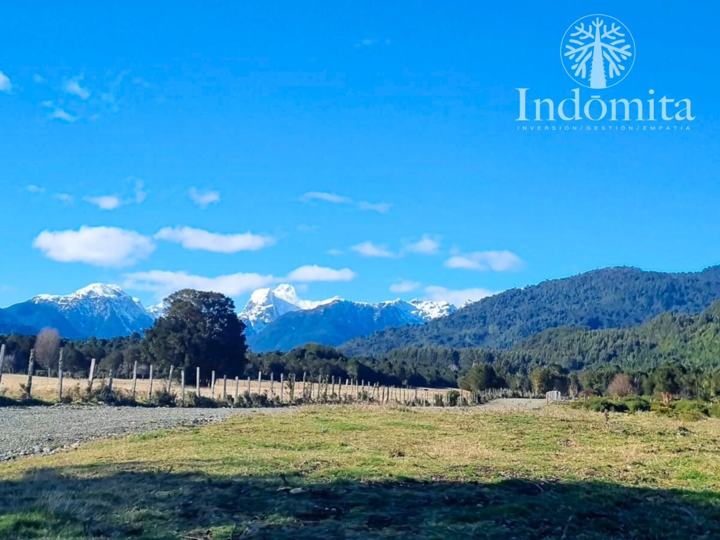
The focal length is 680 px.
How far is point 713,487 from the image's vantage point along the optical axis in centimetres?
1187

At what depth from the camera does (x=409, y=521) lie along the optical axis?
860 centimetres

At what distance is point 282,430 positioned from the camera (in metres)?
21.7

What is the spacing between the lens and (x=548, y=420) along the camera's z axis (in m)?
29.4

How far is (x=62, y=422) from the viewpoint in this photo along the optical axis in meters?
23.3

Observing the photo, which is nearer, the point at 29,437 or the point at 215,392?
the point at 29,437

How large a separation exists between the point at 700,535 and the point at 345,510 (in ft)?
14.7

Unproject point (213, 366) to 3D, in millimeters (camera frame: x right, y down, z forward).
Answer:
(-13002, 8594, 60875)

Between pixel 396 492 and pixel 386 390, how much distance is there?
182 ft

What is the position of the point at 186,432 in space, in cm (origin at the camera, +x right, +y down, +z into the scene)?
(-522, 490, 2061)

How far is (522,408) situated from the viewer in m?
44.5

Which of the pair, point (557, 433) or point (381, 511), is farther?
point (557, 433)

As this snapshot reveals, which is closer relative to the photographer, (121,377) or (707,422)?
(707,422)

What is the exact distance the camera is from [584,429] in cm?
2455

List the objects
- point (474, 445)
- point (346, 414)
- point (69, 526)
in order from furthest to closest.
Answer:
point (346, 414)
point (474, 445)
point (69, 526)

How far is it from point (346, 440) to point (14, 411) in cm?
1508

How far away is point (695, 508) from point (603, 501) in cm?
129

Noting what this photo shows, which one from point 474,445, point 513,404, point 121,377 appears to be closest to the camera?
point 474,445

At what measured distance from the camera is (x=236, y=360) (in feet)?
206

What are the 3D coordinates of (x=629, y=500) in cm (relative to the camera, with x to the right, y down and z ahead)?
(419, 359, 1063)

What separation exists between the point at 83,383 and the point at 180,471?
108ft

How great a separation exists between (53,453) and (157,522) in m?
8.38

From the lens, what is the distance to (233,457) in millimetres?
14367
